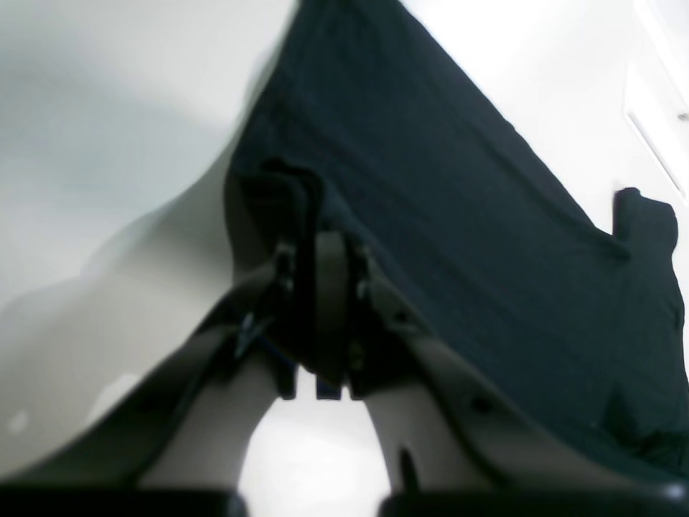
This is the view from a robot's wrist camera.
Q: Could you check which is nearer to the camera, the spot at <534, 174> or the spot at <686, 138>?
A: The spot at <534, 174>.
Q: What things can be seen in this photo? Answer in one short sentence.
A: A dark piece of fabric lies on a white surface, with a black gripper in front of it.
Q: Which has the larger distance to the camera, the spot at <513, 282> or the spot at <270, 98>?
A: The spot at <513, 282>.
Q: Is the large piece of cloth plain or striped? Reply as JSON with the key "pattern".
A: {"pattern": "plain"}
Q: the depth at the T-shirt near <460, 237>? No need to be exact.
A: 30 cm.
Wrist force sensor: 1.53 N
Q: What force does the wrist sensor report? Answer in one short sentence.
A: The wrist sensor reports a force of 1.53 N.
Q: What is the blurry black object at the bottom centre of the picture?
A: The robot's gripper
